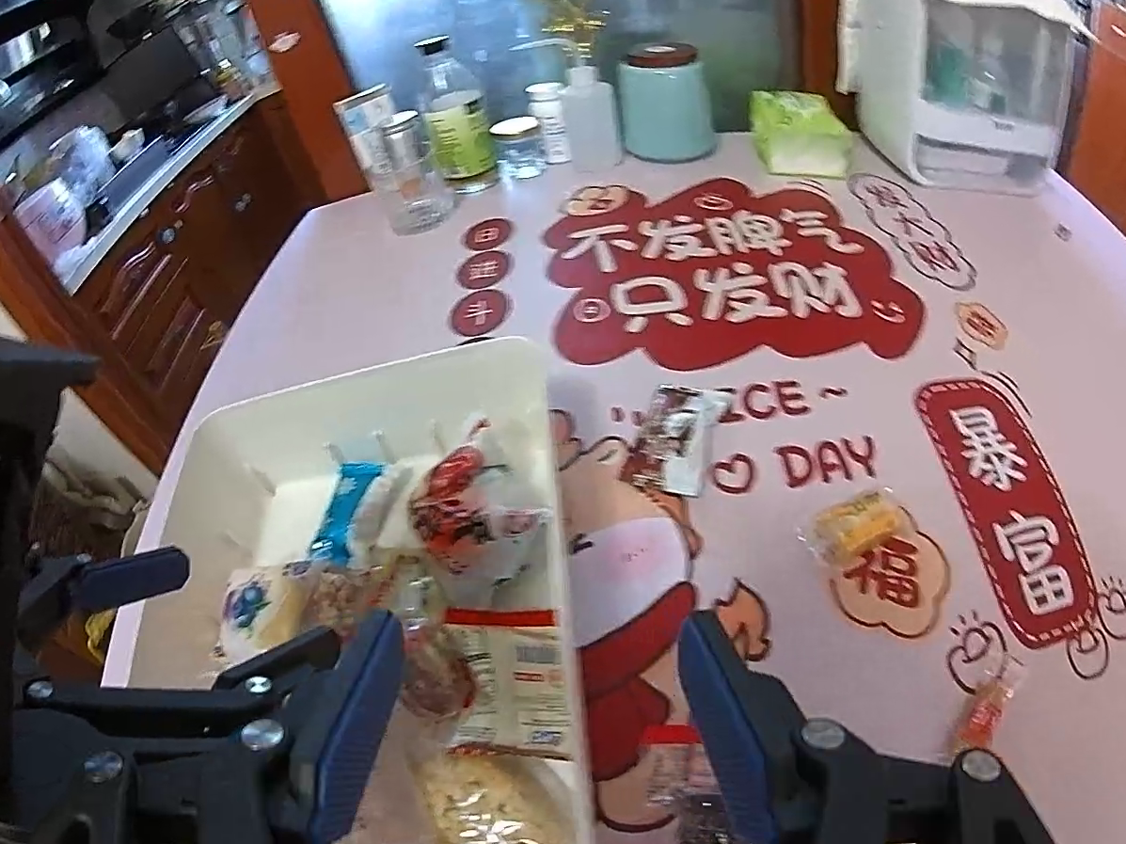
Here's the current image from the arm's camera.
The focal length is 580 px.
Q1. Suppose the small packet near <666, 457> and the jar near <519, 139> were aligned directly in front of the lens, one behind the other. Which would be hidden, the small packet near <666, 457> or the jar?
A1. the jar

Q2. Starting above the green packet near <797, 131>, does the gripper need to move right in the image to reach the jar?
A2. no

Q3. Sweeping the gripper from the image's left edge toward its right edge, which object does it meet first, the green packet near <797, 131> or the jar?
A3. the jar

